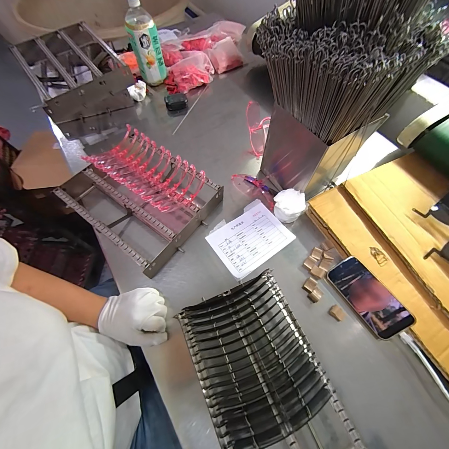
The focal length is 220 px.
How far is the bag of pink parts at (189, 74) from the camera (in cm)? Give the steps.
Edges: (167, 72), (214, 72)
Actual size parallel to the image plane ≈ 17.3 cm
Size in pixels = 214 - 167 = 47 px
Distance from the camera = focal length * actual size / size in pixels = 220 * 17.3 / 47 = 81.0 cm
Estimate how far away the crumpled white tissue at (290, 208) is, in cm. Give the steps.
Edges: (290, 188), (290, 223)
Actual size parallel to the image plane ≈ 8.4 cm
Size in pixels = 223 - 188 = 35 px
Distance from the camera = focal length * actual size / size in pixels = 220 * 8.4 / 35 = 52.8 cm
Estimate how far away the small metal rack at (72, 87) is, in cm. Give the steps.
Edges: (52, 31), (107, 129)
Actual size parallel to the image plane ≈ 36.7 cm
Size in pixels = sqrt((107 - 52)^2 + (129 - 31)^2) = 112 px
Distance from the camera = focal length * actual size / size in pixels = 220 * 36.7 / 112 = 72.1 cm
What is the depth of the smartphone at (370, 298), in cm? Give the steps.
Edges: (337, 264), (401, 331)
Actual size parallel to the image plane ≈ 18.9 cm
Size in pixels = sqrt((401 - 337)^2 + (331 - 264)^2) = 93 px
Distance from the camera = focal length * actual size / size in pixels = 220 * 18.9 / 93 = 44.7 cm
